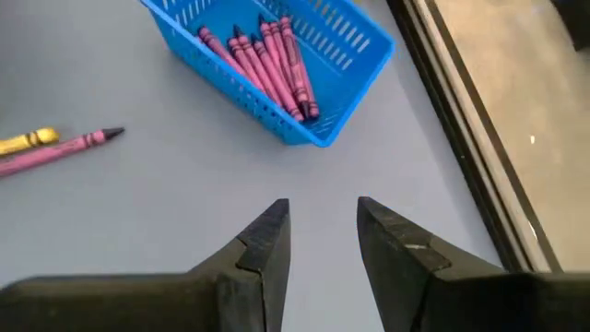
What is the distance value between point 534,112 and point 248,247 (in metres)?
2.120

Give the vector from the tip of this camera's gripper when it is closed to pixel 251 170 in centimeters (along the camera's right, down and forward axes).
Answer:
(-4.3, -1.4, 12.3)

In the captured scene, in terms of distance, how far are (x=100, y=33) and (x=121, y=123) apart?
0.071 metres

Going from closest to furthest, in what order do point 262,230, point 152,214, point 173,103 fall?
point 262,230 < point 152,214 < point 173,103

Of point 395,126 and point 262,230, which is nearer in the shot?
point 262,230

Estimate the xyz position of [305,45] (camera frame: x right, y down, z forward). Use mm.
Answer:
(11, -108, 271)

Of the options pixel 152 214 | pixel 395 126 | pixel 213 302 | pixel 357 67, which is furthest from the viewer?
pixel 395 126

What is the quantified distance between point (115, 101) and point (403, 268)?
218mm

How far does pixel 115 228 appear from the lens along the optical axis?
194 mm

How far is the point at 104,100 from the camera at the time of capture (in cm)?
20.9

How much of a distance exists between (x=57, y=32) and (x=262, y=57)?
5.72 inches

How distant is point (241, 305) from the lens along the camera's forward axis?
43 millimetres

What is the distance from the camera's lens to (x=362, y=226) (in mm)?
98

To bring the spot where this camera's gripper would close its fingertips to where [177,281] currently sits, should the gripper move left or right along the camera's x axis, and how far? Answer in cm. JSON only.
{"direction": "left", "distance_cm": 2.4}

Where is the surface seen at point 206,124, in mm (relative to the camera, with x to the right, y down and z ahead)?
(-67, -30, 229)

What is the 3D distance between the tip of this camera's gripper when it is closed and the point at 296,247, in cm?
12.9

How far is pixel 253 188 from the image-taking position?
22.9 cm

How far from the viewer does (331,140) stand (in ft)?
0.641

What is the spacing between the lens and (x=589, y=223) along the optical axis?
5.221ft

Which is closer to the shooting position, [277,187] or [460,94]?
[277,187]

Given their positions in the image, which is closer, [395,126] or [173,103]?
[173,103]

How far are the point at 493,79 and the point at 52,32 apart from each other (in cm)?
192.1

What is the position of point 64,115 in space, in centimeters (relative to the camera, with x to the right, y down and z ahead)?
(-15.3, -3.3, 19.9)

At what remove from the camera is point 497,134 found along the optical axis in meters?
1.522

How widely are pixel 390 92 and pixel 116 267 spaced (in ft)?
0.885

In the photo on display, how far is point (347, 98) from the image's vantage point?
22.5 cm

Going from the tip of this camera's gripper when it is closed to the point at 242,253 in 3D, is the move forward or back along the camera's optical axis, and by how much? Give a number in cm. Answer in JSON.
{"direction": "back", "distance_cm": 4.3}
